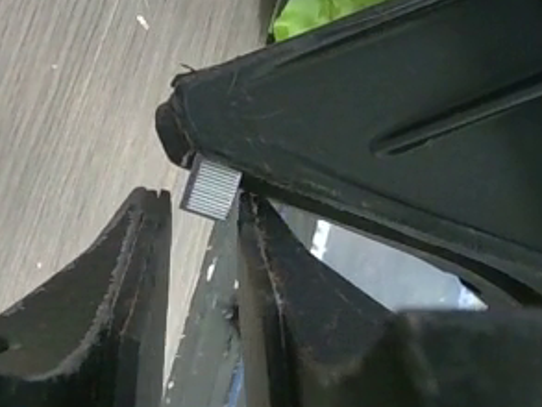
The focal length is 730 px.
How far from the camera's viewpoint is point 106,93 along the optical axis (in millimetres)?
295

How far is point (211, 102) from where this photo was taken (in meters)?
0.12

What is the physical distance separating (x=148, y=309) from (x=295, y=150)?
4.0 cm

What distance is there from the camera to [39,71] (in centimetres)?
26.3

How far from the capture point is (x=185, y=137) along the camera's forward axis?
12.9 cm

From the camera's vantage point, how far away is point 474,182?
13.4 centimetres

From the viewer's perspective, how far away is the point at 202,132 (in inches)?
4.89

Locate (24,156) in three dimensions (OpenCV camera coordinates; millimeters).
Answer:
(-91, -17, 264)

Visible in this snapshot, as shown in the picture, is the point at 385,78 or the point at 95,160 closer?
the point at 385,78

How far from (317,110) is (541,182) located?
0.04 metres

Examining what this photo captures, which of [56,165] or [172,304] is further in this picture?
[172,304]

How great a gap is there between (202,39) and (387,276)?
310mm

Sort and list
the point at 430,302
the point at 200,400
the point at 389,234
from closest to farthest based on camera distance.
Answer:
the point at 389,234, the point at 200,400, the point at 430,302

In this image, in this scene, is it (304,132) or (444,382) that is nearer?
(444,382)

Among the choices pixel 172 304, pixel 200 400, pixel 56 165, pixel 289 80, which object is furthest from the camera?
pixel 200 400

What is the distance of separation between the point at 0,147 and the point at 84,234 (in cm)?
5.8

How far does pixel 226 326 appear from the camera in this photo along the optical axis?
40.4cm

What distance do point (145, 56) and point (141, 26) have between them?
0.01m

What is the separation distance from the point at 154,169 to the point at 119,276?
0.24 meters

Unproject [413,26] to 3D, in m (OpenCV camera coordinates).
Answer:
(0.025, -0.032, 0.129)

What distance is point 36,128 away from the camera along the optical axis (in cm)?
26.6

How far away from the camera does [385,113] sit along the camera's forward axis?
0.13m

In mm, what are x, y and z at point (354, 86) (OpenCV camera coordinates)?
(15, -21, 129)
